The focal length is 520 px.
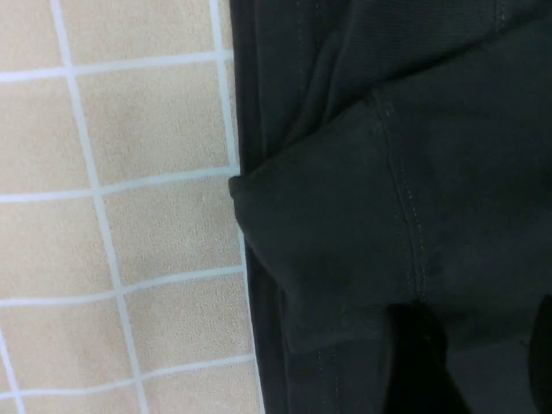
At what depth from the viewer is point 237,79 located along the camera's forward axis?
6.85 inches

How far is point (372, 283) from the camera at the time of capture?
0.664 ft

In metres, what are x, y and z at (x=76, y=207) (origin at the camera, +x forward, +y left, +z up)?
(0.180, 0.069, 0.000)

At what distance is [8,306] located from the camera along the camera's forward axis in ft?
0.623

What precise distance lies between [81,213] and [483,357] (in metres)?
0.173

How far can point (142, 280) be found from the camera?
19.1 cm

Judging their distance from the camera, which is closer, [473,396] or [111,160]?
[111,160]

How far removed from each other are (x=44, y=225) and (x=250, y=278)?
0.246 ft

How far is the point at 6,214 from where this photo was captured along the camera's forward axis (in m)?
0.179

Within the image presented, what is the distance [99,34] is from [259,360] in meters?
0.133

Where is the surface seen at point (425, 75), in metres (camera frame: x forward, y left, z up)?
(0.181, -0.052, 0.046)

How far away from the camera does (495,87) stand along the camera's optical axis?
185mm

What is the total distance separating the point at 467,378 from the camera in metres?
0.225

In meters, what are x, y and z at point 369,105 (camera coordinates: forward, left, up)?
(0.181, -0.033, 0.035)

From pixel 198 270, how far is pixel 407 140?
90mm

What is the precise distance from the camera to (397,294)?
204mm

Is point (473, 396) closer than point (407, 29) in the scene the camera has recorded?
No

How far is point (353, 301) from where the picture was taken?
0.671 ft

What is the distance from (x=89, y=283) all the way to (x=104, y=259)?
0.011 meters

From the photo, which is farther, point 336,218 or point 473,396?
point 473,396
